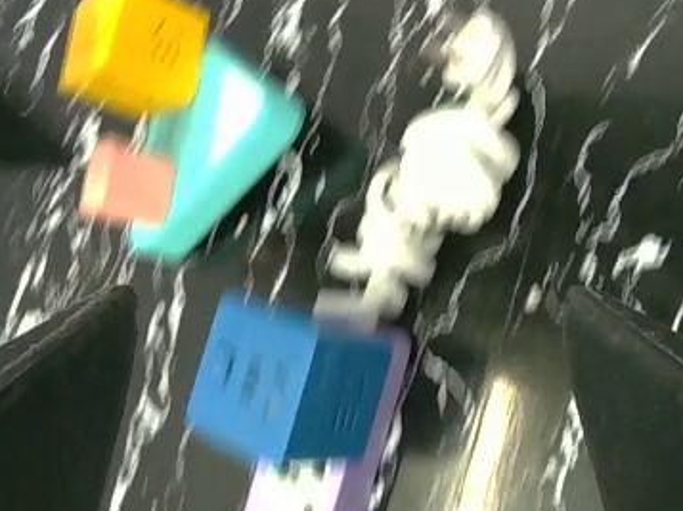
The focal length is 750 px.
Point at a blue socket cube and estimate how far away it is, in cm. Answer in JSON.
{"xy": [286, 381], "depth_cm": 30.1}
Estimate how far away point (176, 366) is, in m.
0.457
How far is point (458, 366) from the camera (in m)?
0.366
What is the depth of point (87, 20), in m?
0.443
